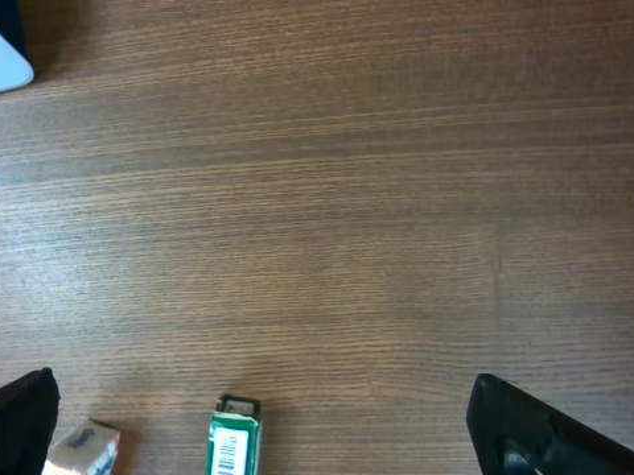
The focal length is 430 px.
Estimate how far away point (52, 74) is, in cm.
27.7
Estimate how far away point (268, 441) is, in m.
0.257
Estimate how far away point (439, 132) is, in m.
0.254
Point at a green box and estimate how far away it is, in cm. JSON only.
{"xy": [233, 453], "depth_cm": 22.7}
